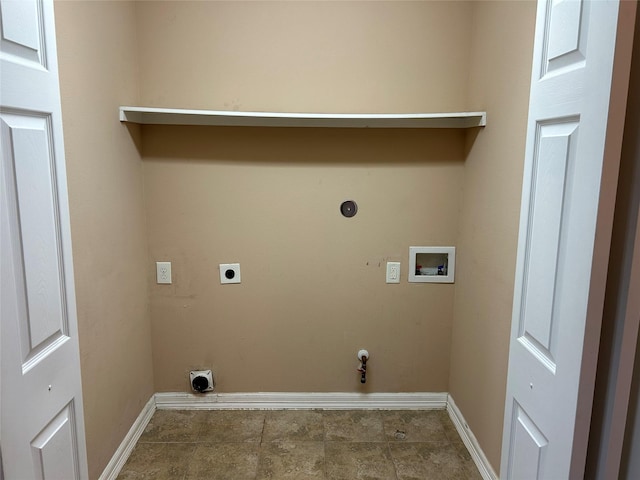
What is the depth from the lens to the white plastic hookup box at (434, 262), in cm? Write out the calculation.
Edges: (408, 264), (455, 264)
True size across the view ≈ 25.8 cm
Size in the image = 455 − 408 = 47 px
Focal length ≈ 430 px
Depth = focal length × true size ÷ size in the image = 430 × 25.8 ÷ 47 = 236.0 cm
